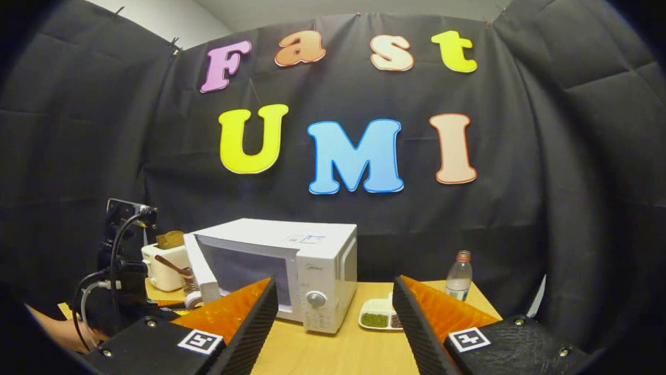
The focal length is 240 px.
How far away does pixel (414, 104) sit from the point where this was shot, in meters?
About 0.823 m from the camera.

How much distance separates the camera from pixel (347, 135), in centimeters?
Roughly 87.6 cm from the viewpoint.

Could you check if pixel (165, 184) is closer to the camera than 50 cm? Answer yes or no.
No

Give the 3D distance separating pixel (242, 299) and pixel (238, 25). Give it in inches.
About 117.7 in apart.

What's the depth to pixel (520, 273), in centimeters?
Estimated at 66.1 cm.

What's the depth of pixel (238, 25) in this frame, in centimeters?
The depth is 190.8 cm.

